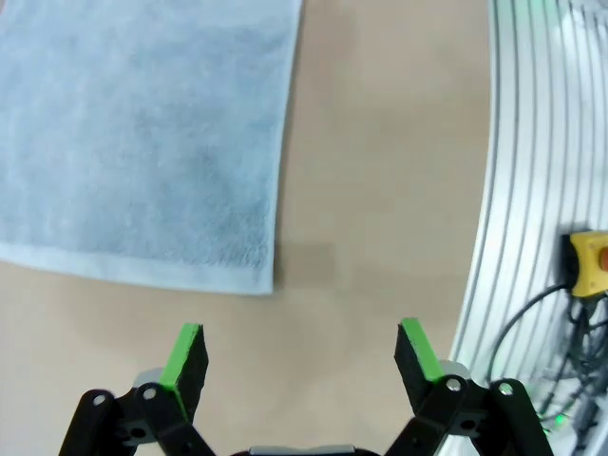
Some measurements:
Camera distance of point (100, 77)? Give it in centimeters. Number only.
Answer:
22.3
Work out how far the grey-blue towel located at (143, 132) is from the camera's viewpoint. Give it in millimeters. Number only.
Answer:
229
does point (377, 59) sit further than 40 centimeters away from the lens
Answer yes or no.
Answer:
No.
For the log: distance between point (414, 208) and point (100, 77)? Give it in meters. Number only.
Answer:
0.264
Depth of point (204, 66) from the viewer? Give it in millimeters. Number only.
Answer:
223
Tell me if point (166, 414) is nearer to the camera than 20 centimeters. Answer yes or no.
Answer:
Yes.
